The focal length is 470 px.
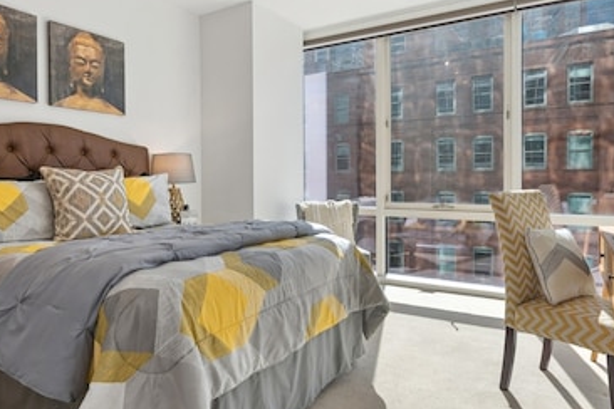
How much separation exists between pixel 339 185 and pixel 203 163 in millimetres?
1328

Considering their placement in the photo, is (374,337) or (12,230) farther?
(374,337)

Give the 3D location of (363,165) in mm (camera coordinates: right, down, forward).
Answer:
(535, -382, 4547)

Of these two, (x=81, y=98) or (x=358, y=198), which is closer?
(x=81, y=98)

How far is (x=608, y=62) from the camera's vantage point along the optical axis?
3.44 meters

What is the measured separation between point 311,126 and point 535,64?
2033 millimetres

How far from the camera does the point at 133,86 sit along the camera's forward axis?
11.8 feet

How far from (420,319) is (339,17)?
2.72 m

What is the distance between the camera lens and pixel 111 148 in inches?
132

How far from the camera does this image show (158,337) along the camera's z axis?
1.30m

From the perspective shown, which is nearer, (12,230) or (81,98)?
(12,230)

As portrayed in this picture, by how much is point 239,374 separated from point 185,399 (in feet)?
0.91

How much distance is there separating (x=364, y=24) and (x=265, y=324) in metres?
3.41

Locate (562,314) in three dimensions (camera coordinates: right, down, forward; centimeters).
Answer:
(105, 45, 199)

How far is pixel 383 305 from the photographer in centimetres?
252

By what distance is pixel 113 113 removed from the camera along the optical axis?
3429mm

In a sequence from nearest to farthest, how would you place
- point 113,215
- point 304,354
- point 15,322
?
point 15,322 → point 304,354 → point 113,215

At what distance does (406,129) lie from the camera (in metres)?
4.32

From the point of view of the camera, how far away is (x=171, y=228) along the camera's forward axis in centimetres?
242

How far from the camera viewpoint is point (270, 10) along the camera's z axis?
4.08 meters

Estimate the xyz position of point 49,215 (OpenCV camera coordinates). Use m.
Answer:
(-1.38, 0.06, 2.50)

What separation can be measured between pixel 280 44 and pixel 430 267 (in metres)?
2.43

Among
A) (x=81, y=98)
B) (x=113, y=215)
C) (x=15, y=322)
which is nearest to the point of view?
(x=15, y=322)
